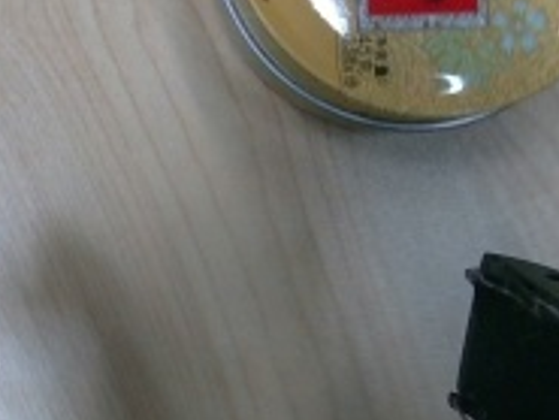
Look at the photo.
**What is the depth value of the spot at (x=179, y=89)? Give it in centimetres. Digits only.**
12.7

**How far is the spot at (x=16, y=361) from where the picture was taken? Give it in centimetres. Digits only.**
12.1

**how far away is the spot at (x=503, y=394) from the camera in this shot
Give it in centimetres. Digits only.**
9.3

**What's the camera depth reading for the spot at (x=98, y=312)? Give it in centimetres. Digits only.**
12.4

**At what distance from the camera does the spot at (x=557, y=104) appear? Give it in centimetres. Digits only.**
14.4

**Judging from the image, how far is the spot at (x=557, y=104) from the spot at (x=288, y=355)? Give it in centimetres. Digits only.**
7.3

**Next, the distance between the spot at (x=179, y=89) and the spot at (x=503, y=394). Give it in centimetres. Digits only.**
7.6

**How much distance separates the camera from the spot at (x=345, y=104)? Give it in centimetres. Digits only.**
11.0

